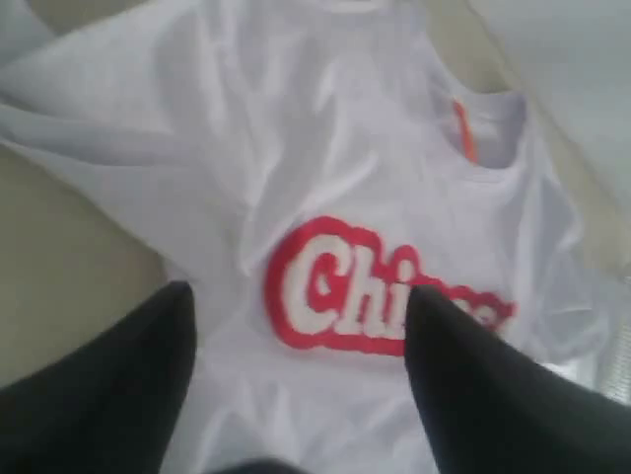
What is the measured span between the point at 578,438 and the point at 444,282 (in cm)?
35.5

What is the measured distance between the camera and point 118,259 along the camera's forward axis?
0.241 meters

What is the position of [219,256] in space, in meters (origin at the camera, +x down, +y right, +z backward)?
(0.023, -0.052, -0.270)

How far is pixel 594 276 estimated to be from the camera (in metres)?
0.623

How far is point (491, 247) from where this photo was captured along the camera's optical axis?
44.3 cm

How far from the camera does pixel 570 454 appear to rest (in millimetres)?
62

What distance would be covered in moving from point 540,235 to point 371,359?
24.2 cm

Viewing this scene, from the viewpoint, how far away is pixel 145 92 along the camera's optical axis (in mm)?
237

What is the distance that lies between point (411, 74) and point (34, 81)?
0.227 metres

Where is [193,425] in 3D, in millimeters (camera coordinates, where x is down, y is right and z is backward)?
(116, -66, -270)

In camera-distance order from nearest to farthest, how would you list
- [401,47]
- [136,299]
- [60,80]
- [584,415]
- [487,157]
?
[584,415] < [60,80] < [136,299] < [401,47] < [487,157]

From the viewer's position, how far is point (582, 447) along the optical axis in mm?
62

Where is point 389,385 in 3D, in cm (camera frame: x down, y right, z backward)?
(13.2, 5.9, -37.8)

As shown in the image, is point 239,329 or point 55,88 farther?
point 239,329

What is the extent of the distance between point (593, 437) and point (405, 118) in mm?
293

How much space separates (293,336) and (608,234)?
1.731 feet

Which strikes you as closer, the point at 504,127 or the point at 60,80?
the point at 60,80

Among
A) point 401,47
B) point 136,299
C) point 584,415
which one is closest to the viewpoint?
point 584,415

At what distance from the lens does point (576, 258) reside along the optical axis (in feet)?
1.925

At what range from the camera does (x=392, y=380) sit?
0.380m

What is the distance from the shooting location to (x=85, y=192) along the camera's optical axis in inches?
8.96

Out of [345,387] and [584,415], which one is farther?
[345,387]

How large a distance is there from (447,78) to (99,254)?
0.902 ft
